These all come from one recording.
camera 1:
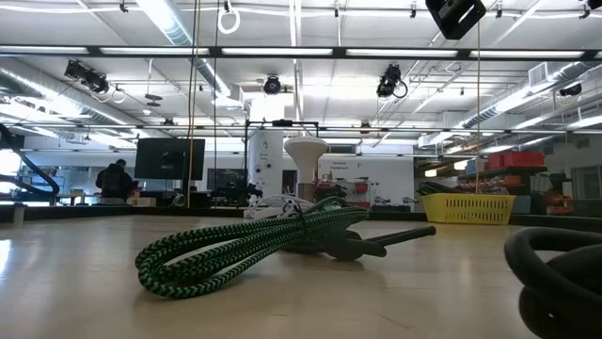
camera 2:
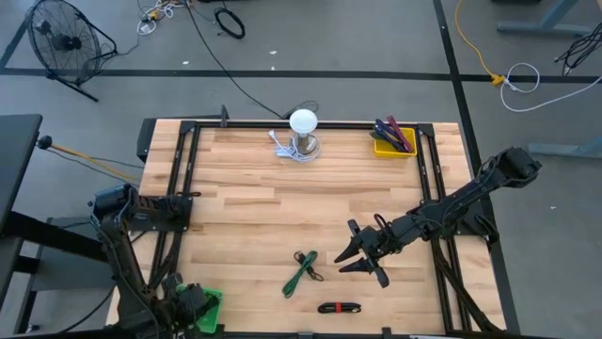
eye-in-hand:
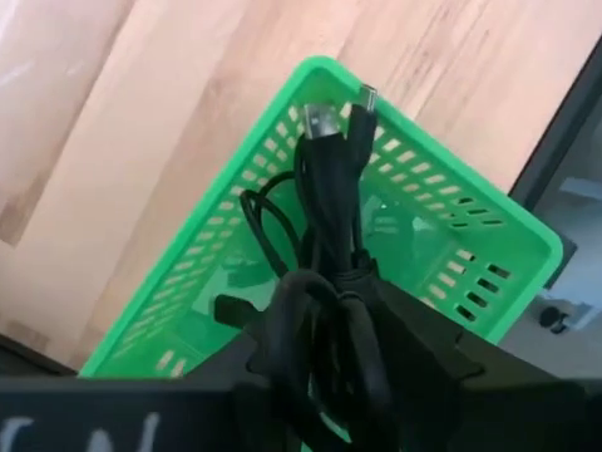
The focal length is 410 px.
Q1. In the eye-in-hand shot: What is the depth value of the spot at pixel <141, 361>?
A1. Somewhere near 17.8 centimeters.

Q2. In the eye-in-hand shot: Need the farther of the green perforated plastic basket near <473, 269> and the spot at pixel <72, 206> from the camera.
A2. The farther one is the spot at pixel <72, 206>.

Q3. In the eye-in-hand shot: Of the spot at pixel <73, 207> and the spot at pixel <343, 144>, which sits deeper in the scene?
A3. I'd go with the spot at pixel <73, 207>.

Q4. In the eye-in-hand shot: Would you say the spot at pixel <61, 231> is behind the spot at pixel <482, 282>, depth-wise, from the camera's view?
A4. yes

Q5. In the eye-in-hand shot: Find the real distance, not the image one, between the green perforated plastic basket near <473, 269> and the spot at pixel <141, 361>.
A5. I get 14.9 centimeters.

